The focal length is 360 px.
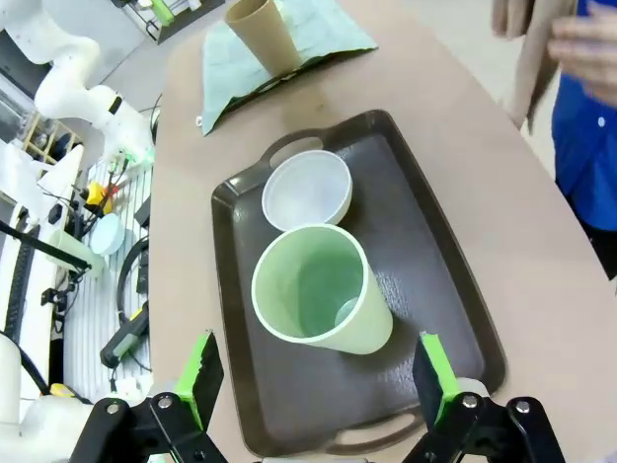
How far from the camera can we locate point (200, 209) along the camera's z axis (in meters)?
0.57

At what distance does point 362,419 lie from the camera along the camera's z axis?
13.09 inches

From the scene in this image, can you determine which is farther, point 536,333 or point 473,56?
point 473,56

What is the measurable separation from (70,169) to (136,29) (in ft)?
11.73

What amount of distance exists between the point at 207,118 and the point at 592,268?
66.2 cm

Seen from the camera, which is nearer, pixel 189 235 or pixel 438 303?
pixel 438 303

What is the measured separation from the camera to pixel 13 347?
0.37 m

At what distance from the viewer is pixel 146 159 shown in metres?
0.95

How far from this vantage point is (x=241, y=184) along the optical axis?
1.738 ft

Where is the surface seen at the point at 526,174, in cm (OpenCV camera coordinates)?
(26.3, -7.1, 37.4)

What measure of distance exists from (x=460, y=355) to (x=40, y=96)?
961 mm

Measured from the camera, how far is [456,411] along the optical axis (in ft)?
0.28

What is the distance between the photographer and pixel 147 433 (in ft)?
0.28

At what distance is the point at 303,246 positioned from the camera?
28.0 centimetres

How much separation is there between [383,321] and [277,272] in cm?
10.4

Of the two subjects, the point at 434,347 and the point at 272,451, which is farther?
the point at 272,451

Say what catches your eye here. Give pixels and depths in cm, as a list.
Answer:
- pale green cup [319,290]: 34.3 cm
- pale blue-white bowl [309,192]: 46.9 cm

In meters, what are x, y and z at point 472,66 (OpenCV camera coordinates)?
(0.853, -0.868, 1.606)
